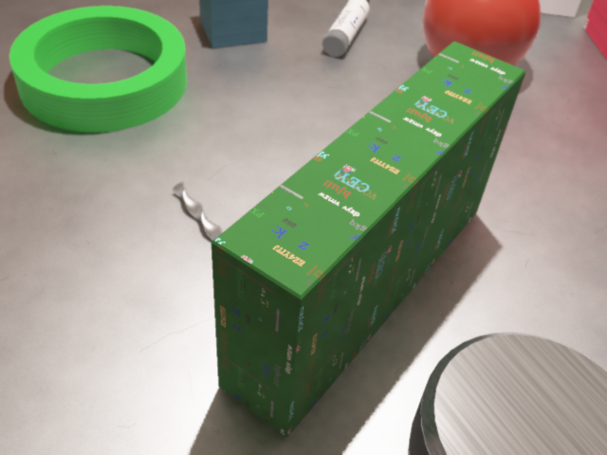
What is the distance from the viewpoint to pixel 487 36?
0.416 metres

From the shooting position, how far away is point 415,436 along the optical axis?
0.256 metres

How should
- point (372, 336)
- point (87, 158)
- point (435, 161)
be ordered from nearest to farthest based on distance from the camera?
point (435, 161) < point (372, 336) < point (87, 158)

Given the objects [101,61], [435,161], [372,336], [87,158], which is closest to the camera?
[435,161]

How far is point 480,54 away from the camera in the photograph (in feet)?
1.021

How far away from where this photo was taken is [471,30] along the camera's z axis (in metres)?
0.416

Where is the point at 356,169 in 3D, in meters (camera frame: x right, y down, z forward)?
(0.019, -0.021, 0.250)

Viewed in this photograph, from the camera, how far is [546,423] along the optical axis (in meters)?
0.246

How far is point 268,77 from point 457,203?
0.181 meters

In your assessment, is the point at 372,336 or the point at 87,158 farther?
the point at 87,158

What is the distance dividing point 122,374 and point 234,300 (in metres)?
0.083

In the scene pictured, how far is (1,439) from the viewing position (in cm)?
26.5

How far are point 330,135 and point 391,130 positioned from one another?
0.143 metres

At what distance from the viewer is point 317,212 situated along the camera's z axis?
233mm

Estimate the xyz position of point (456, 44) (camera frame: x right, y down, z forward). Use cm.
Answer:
(7.1, -8.5, 31.6)

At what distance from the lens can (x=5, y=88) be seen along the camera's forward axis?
0.420 m

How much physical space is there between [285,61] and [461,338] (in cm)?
23.7

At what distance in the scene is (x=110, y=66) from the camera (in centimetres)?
44.4

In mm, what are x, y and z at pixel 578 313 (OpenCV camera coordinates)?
(131, 41, 327)

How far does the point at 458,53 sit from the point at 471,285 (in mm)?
111

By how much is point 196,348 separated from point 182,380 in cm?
1.7

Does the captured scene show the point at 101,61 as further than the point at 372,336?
Yes

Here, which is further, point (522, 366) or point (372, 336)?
point (372, 336)
